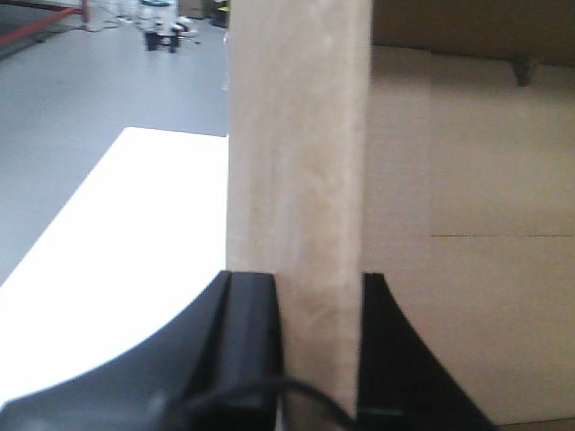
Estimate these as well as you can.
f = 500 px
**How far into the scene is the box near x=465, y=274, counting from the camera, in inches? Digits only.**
14.2

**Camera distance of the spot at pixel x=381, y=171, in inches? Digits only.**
13.6

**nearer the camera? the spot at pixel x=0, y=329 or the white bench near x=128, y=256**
spot at pixel x=0, y=329

